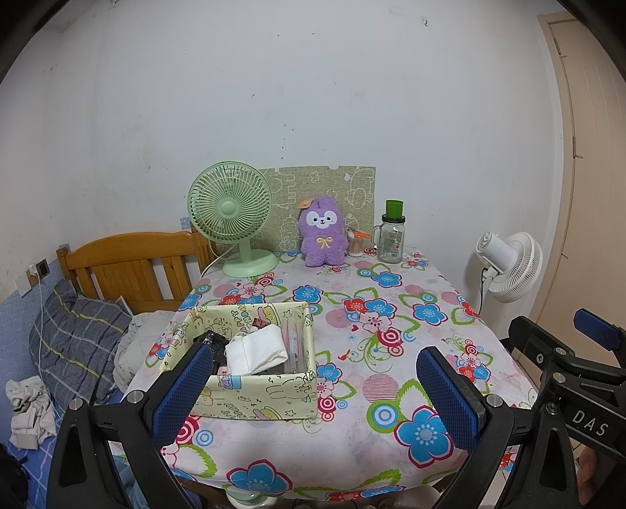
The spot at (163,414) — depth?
about 5.7 centimeters
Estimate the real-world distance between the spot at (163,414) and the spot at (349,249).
about 75.3 centimeters
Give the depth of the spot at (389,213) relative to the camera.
about 69.0 centimeters
